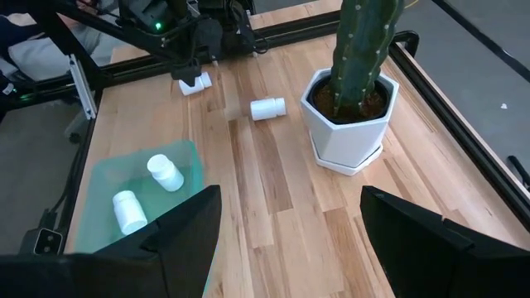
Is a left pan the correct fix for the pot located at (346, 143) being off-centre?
no
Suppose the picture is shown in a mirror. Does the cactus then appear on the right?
no
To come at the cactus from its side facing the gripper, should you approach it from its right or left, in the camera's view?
left
